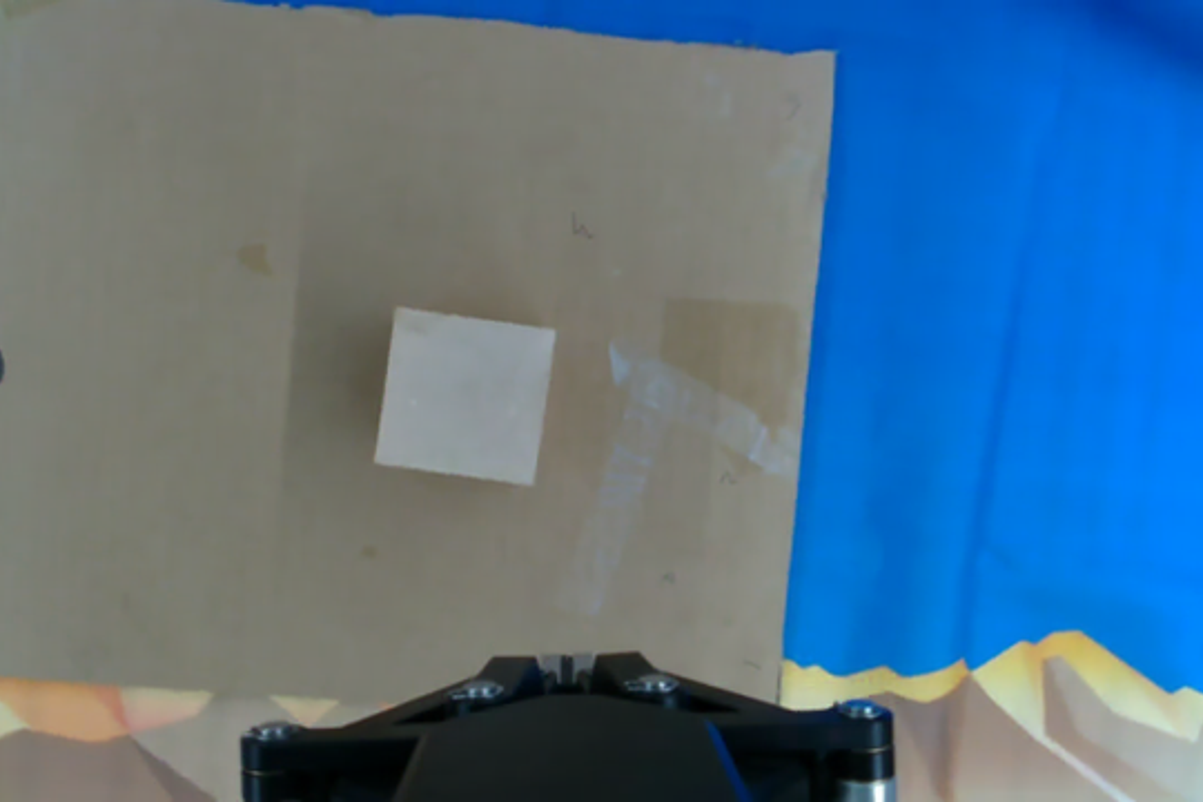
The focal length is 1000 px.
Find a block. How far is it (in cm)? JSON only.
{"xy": [468, 366], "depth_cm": 36.8}
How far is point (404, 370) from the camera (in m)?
0.367
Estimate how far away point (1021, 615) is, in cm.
45.2
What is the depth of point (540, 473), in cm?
43.4
